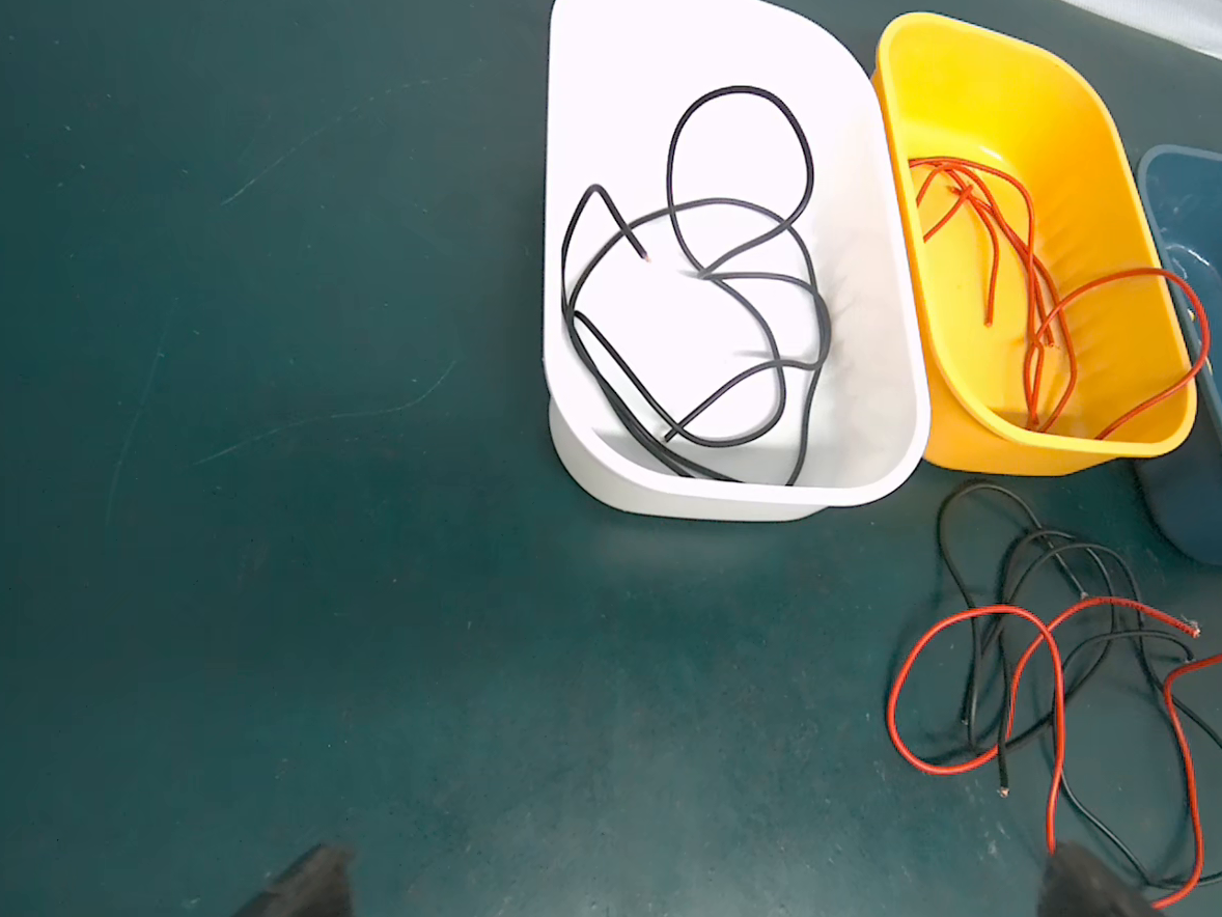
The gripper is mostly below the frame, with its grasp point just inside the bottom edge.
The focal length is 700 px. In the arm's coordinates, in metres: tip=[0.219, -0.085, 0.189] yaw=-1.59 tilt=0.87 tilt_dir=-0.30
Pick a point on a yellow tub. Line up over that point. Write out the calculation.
Yellow tub: at (1055, 456)
Going straight down, the gripper lands at: (527, 819)
Gap right in the image ≈ 0.230 m
Gap up in the image ≈ 0.145 m
Image right, in the arm's axes = (cos(yaw), sin(yaw)) = (cos(-1.59), sin(-1.59)) = (-0.019, -1.000)
Image up, in the arm's axes = (-sin(yaw), cos(yaw)) = (1.000, -0.019)
Move = gap right × image right + gap up × image up = 0.230 × (-0.019, -1.000) + 0.145 × (1.000, -0.019) = (0.141, -0.233) m
Target = tip + move = (0.219, -0.085) + (0.141, -0.233) = (0.360, -0.318) m
Length of the move = √(0.141² + (-0.233)²) = 0.272 m
Lined up before the move (within 0.02 m)? 0.272 ≥ 0.02, so no
